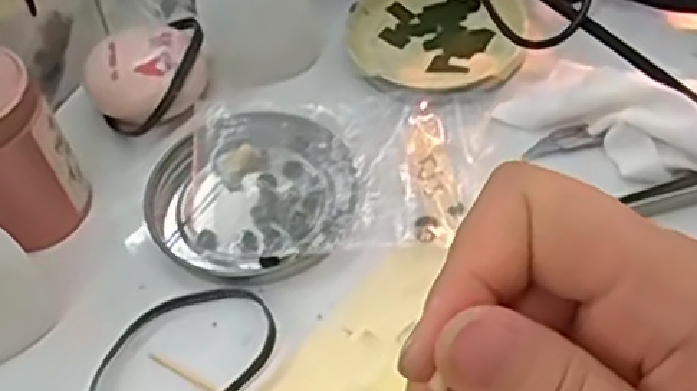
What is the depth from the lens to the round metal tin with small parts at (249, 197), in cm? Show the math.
Edges: (143, 196), (357, 196)
Actual size parallel to the image plane ≈ 8.2 cm
Size in pixels = 357 - 143 = 214 px
Focal length ≈ 860 px
Distance from the camera = focal length · actual size / size in pixels = 860 · 8.2 / 214 = 33.0 cm
